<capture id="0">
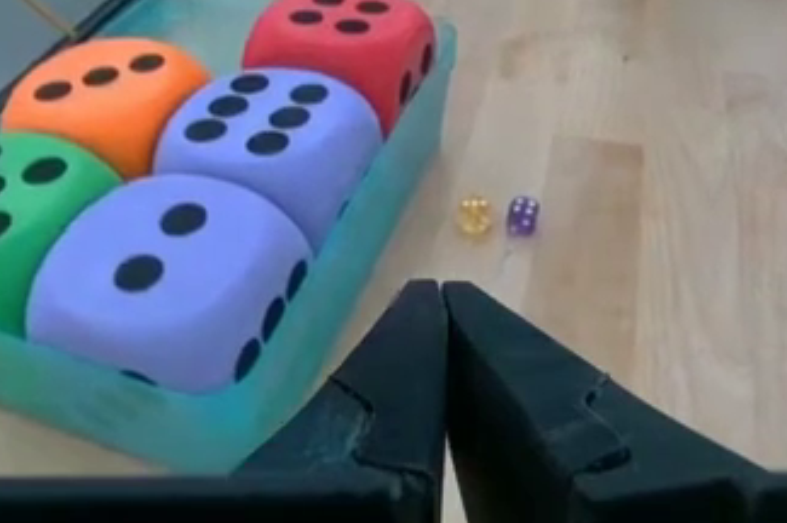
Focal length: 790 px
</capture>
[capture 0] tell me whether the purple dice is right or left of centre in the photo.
left
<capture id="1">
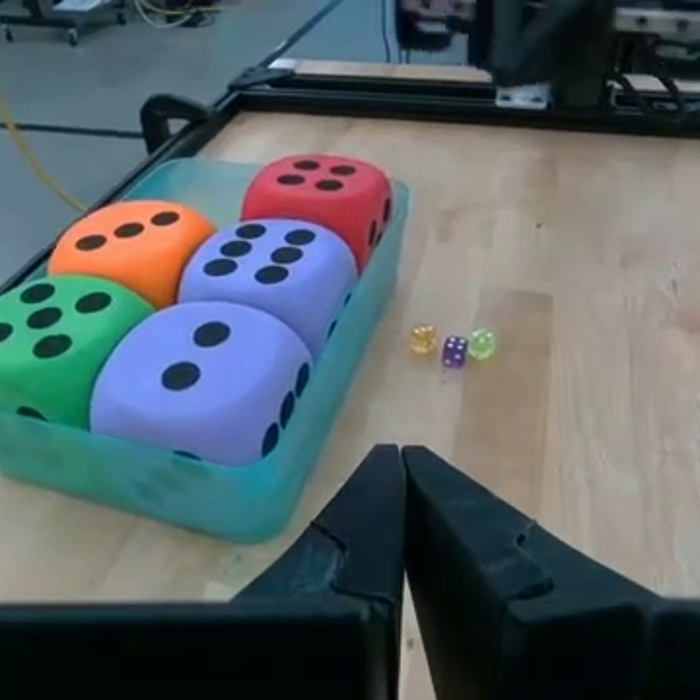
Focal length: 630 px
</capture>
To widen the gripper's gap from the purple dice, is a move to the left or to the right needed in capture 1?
right
